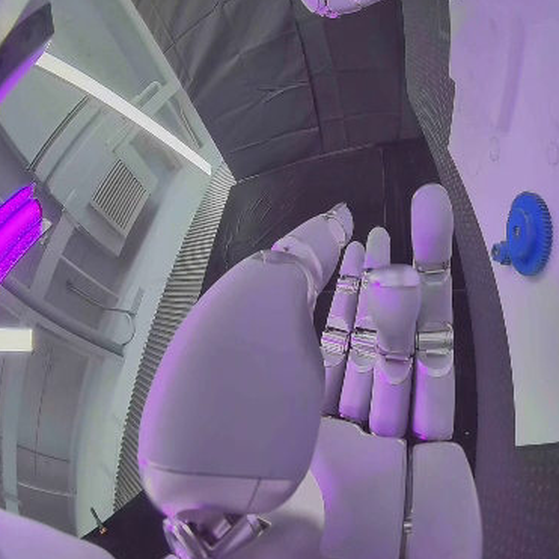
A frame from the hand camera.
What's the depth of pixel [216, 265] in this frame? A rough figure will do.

~118 centimeters

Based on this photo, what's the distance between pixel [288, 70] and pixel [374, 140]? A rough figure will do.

~57 centimeters

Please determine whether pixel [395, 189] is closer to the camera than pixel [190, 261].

yes

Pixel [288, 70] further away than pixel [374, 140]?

no

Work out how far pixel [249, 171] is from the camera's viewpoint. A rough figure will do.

~139 centimeters

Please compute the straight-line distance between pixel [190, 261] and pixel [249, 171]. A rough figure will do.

~65 centimeters

